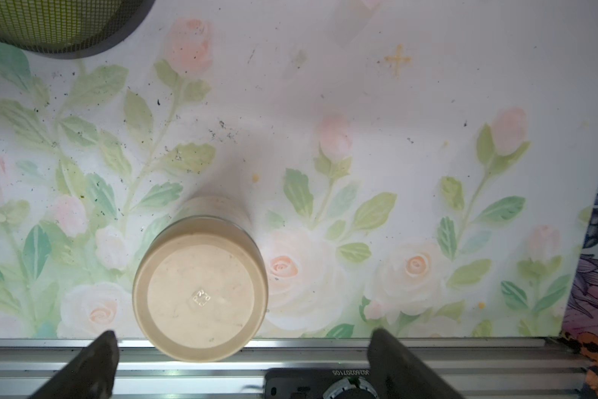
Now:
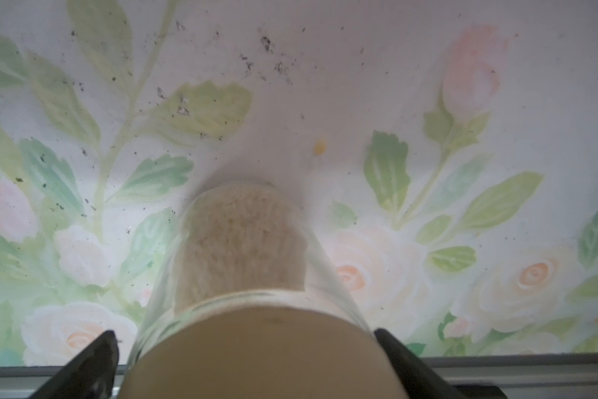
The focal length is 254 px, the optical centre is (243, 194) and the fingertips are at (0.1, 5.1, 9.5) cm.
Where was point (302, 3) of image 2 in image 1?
[239, 106]
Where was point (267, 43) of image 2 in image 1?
[222, 124]
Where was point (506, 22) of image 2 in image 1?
[346, 114]
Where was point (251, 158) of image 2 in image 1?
[216, 184]
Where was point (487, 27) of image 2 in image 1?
[337, 115]
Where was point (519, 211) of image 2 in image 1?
[389, 218]
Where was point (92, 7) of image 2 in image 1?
[135, 109]
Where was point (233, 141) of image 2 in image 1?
[206, 174]
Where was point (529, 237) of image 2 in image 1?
[402, 236]
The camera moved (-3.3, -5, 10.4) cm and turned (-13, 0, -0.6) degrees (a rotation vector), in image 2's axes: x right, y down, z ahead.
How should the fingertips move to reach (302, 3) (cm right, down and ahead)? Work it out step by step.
In image 1: (239, 106)
Lens distortion: small
Corrected for the turn = (239, 106) rotated by (13, 0, 0.6) degrees = (240, 35)
Shift in x = 240 − 302 = -62 px
Pixels from centre = 240 − 243 = -3 px
Depth = (focal length × move right − pixels from centre × move ahead) / shift = (254 × (-3.3) − (-3) × 10.4) / (-62) = (-838.2 − (-31.2)) / (-62) = -807 / (-62) = 13.0 cm
Right of the camera ≈ 3.0 cm
Down from the camera ≈ -9.1 cm
From the fingertips = (right, down, depth) − fingertips = (3.0, -9.1, 13.0) − (0.1, 5.1, 9.5) = (2.9, -14.2, 3.5) cm
Between the fingers? no
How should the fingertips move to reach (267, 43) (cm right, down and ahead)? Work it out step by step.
In image 1: (222, 124)
Lens distortion: small
Corrected for the turn = (222, 124) rotated by (13, 0, 0.6) degrees = (221, 56)
Shift in x = 221 − 267 = -46 px
Pixels from centre = 221 − 243 = -22 px
Depth = (focal length × move right − pixels from centre × move ahead) / shift = (254 × (-3.3) − (-22) × 10.4) / (-46) = (-838.2 − (-228.8)) / (-46) = -609.4 / (-46) = 13.2 cm
Right of the camera ≈ 1.2 cm
Down from the camera ≈ -7.3 cm
From the fingertips = (right, down, depth) − fingertips = (1.2, -7.3, 13.2) − (0.1, 5.1, 9.5) = (1.1, -12.4, 3.7) cm
Between the fingers? no
